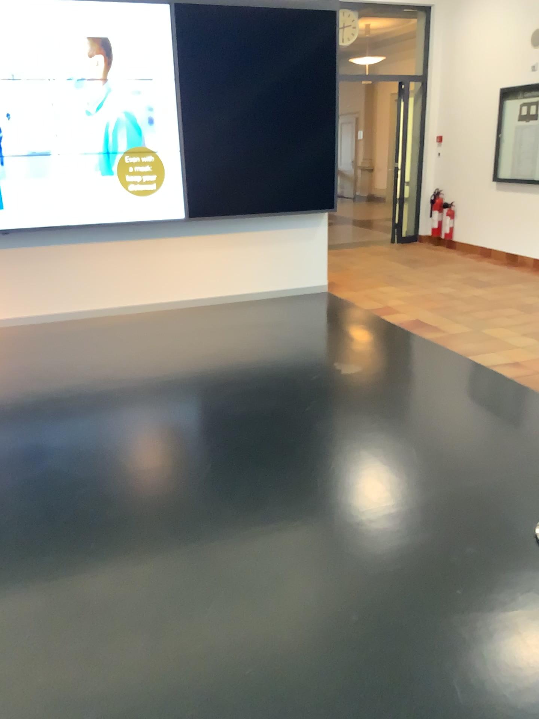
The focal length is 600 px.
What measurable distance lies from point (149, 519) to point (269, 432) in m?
0.96

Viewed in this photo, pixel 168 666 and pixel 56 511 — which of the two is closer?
pixel 168 666

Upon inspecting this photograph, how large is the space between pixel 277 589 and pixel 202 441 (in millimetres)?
1244

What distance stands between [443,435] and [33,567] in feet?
6.93

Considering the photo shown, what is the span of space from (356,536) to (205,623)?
2.40 ft

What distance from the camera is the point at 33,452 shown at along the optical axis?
3209mm

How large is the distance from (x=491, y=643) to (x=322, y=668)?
0.55 meters

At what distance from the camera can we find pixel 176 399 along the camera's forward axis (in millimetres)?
3830

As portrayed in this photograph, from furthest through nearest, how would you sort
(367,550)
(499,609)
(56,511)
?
(56,511) > (367,550) > (499,609)

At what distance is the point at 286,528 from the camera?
250cm

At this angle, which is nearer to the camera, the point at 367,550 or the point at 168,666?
the point at 168,666

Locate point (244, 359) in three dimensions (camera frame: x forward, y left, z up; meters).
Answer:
(4.51, 0.18, -0.06)

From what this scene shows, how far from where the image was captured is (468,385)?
3.91 metres

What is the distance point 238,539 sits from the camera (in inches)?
95.8

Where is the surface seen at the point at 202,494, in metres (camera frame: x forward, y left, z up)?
(2.76, 0.30, -0.65)

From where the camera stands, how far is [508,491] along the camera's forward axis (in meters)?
2.72

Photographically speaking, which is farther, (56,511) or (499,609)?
(56,511)

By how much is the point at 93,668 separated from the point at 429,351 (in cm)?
338

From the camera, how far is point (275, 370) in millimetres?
4262

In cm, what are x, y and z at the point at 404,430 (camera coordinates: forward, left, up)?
(333, -75, -43)

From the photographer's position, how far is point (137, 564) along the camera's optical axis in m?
2.30

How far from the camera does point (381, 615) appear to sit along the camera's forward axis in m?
2.02

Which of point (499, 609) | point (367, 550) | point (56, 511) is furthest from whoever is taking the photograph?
point (56, 511)
